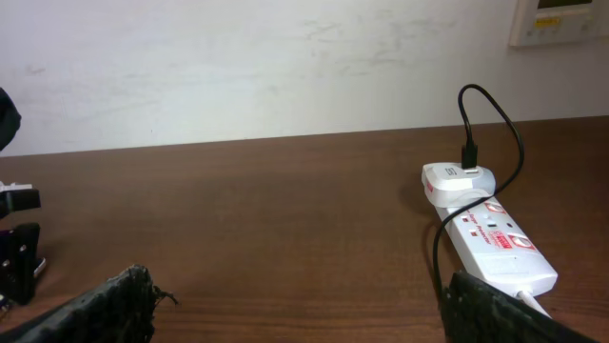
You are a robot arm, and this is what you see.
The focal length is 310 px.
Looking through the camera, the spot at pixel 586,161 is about 454 millimetres away.
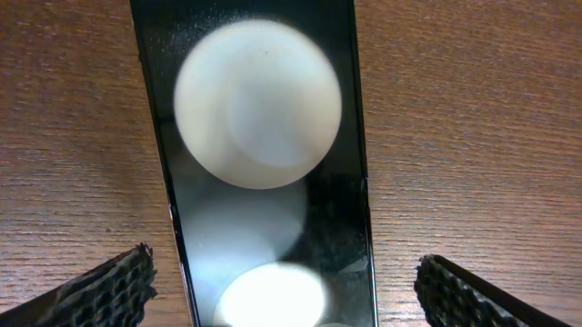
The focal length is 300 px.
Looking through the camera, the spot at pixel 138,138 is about 106 millimetres away.
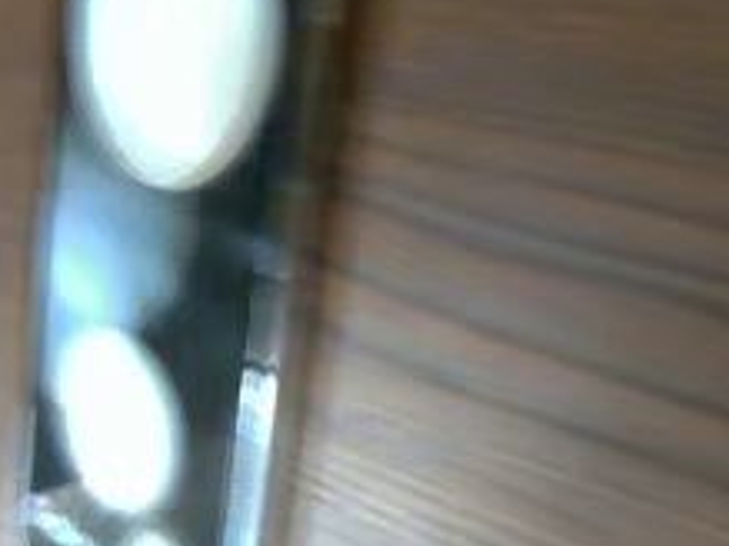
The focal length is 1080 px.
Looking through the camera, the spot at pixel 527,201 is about 144 millimetres away.
